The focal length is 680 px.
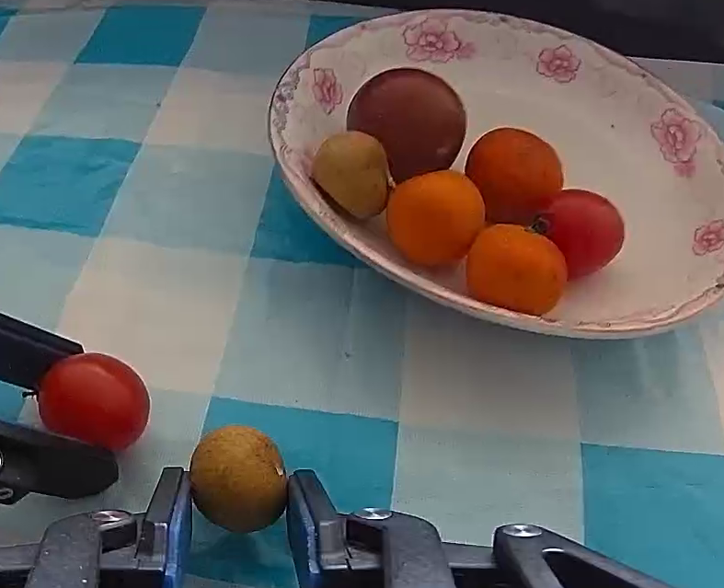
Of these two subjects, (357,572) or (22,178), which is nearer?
(357,572)

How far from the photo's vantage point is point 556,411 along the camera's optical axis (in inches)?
7.96

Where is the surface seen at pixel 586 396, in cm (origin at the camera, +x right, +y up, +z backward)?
(7.2, -3.1, -20.7)

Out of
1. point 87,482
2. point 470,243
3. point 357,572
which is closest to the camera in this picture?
point 357,572

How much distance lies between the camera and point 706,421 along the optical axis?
204 millimetres

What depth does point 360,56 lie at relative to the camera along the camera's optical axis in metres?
0.275

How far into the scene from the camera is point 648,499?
0.185 m

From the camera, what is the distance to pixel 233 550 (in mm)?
164

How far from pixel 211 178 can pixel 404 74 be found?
0.276 feet

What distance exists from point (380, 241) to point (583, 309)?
7.0cm

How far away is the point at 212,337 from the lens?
20.9 centimetres

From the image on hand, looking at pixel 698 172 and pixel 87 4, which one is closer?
pixel 698 172

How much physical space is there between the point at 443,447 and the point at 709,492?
88 millimetres

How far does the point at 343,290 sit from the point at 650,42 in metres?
0.239

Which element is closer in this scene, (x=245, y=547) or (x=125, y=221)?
(x=245, y=547)

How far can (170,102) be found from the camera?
0.286 meters

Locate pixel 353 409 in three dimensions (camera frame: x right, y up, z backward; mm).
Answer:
(-2, -33, -197)

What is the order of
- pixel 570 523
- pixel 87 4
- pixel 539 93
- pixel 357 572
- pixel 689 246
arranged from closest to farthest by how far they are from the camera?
pixel 357 572 < pixel 570 523 < pixel 689 246 < pixel 539 93 < pixel 87 4

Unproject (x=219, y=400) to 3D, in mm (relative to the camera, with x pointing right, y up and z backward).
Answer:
(-41, -31, -195)

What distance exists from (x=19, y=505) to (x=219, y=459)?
74 millimetres

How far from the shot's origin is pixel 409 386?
0.669 feet

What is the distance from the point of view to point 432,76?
0.233 metres

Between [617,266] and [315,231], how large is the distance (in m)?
0.110
